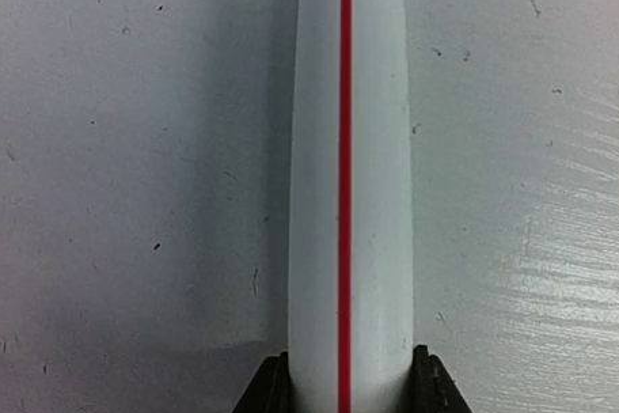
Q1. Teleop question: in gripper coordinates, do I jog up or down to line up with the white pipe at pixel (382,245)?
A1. up

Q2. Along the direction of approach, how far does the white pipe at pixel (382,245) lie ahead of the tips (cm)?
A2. 2.0 centimetres

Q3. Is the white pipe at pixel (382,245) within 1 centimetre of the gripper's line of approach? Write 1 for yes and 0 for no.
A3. 0

